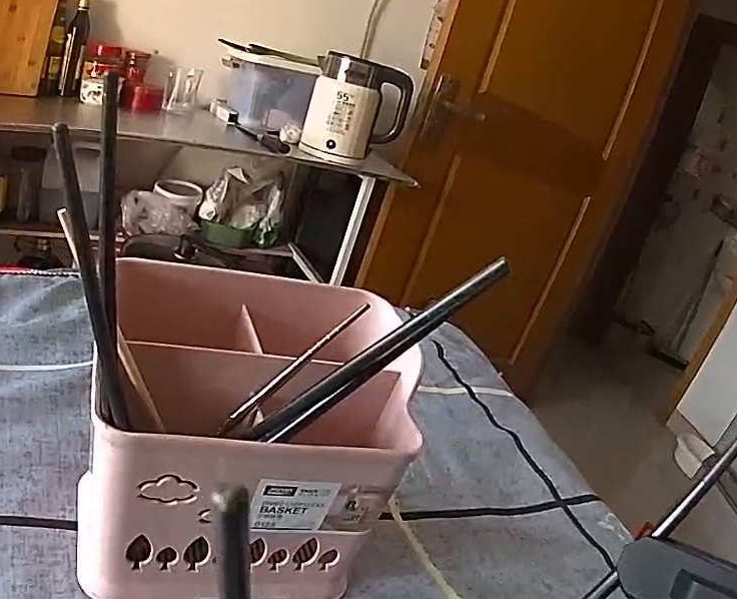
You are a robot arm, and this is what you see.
**Question:** Looking at this photo, what's the depth of the point at (520, 341)? Give it in centimetres. A rough figure will do.
**Answer:** 200 cm

**Question:** Calculate the distance from the point at (665, 243) to the point at (515, 563). Give it in centimetres. A rough figure will do.
**Answer:** 353 cm

**Question:** How far is the point at (520, 341) away from the point at (618, 465)? Give it in centimetres. A rough figure will do.
**Answer:** 70 cm

